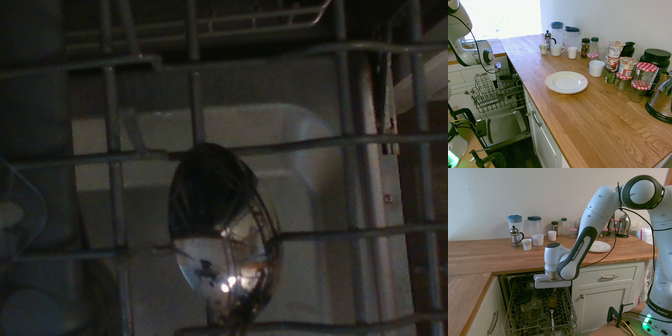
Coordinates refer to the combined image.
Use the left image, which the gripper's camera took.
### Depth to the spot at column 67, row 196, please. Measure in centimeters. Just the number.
29.0

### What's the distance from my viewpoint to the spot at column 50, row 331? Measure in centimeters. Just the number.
28.9

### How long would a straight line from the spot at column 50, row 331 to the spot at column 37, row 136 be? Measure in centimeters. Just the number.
6.6

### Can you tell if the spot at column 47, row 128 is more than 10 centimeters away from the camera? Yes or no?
yes

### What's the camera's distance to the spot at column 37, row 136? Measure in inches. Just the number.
11.2

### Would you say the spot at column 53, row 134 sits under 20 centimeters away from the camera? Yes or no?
no

